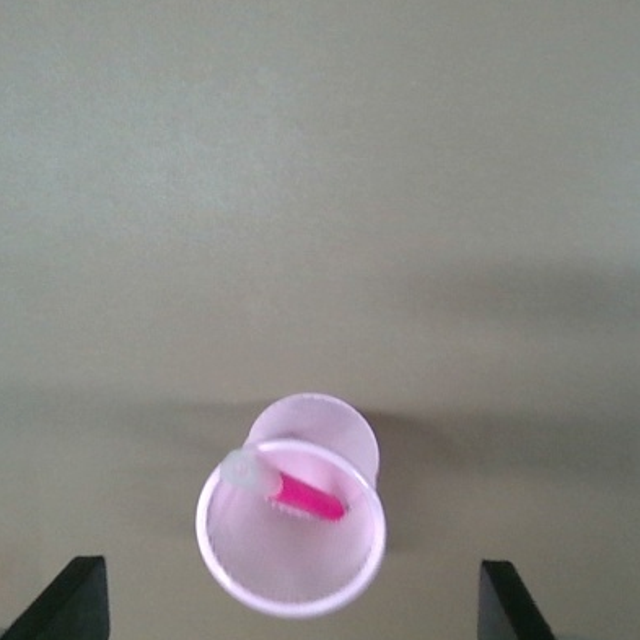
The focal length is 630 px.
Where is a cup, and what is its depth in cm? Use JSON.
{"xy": [290, 565], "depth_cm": 34.2}
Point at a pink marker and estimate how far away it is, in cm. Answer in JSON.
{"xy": [243, 468], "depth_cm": 28.8}
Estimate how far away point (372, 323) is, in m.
0.372
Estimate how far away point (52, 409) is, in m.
0.398
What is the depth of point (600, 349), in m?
0.365
